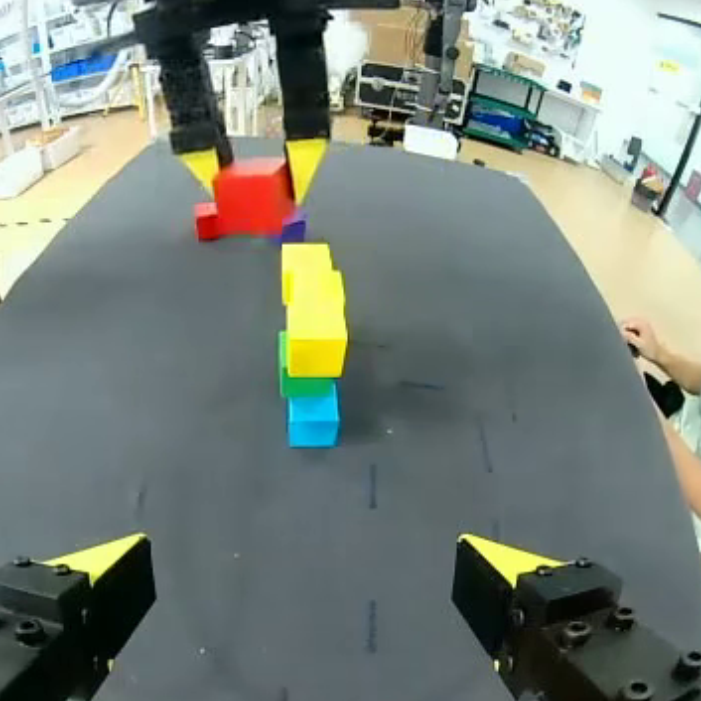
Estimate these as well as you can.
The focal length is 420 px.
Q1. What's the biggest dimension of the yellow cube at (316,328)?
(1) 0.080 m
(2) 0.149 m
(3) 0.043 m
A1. 3

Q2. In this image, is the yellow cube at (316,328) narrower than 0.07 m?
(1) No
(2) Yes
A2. 2

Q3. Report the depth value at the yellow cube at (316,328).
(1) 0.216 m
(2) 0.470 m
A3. 1

